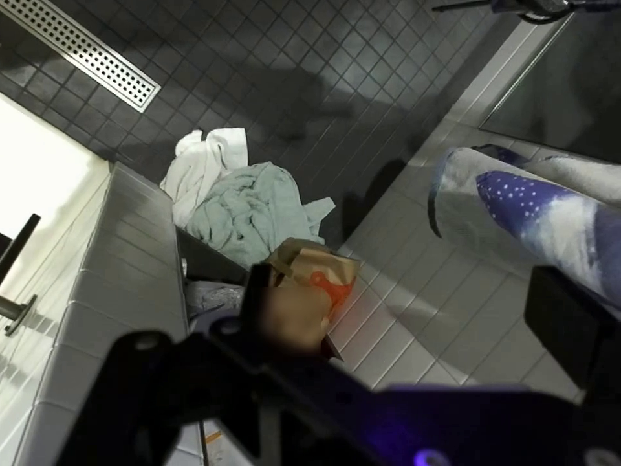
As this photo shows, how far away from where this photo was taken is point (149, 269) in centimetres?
66.4

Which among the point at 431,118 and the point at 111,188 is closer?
the point at 111,188

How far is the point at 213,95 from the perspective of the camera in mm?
1086

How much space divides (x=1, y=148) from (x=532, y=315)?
1134 mm

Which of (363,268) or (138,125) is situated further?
(363,268)

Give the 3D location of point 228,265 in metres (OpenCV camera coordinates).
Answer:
(-0.190, 0.075, 1.104)

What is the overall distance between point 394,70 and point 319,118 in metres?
0.229

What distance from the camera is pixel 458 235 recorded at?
859mm

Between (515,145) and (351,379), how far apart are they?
1.043 metres

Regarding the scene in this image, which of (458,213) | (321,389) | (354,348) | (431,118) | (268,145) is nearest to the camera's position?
(321,389)

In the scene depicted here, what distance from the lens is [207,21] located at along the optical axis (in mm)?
1029

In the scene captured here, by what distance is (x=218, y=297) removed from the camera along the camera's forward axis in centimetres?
81.2

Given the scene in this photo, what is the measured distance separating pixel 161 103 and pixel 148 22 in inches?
6.50

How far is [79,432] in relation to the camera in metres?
0.082

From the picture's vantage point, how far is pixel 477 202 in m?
0.798

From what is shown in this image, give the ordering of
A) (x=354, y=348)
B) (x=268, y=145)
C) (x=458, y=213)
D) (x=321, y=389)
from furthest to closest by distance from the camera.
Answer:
1. (x=268, y=145)
2. (x=354, y=348)
3. (x=458, y=213)
4. (x=321, y=389)

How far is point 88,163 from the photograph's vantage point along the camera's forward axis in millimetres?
1066

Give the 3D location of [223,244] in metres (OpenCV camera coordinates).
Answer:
(-0.201, 0.026, 1.098)

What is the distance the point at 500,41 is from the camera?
1.267 metres

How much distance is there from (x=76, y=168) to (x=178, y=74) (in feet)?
1.016

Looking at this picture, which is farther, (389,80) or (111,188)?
(389,80)

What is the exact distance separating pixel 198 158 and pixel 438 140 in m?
0.622

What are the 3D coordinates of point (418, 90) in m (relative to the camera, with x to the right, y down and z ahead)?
(0.283, -0.374, 1.245)
